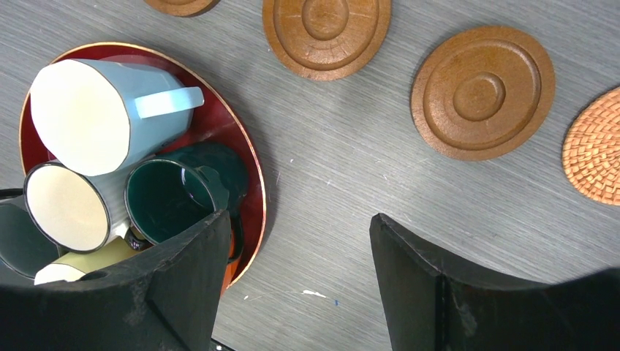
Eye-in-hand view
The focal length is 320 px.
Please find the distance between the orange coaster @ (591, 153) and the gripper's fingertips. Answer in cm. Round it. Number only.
27
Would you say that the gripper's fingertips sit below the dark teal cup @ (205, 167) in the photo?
yes
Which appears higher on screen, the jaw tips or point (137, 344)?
the jaw tips
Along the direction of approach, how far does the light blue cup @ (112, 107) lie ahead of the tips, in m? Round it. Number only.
0.10
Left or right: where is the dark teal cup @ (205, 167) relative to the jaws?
left
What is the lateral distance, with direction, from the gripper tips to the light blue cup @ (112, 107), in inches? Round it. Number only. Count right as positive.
-5
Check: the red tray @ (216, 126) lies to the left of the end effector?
yes
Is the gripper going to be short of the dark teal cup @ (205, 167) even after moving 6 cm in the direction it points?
yes
